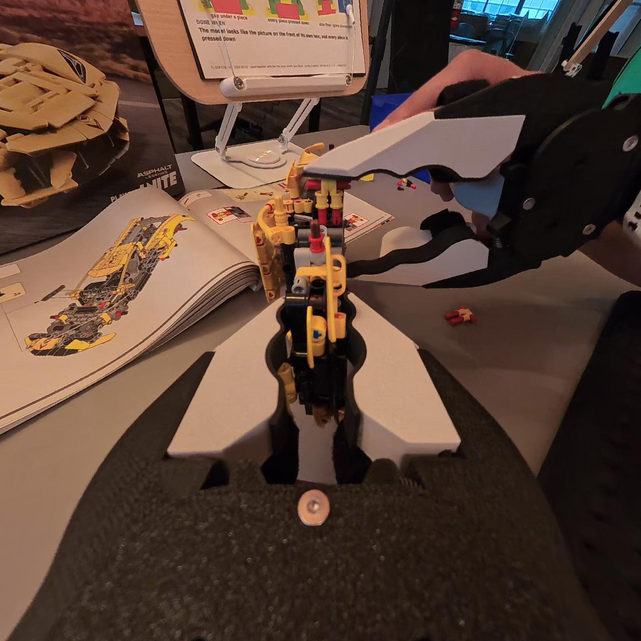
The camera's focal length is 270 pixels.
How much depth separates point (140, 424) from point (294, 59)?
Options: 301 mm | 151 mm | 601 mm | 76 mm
301 mm
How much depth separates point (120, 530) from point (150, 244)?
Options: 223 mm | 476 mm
223 mm
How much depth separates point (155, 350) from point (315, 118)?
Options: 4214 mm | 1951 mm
1951 mm
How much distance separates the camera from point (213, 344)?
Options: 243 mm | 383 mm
243 mm
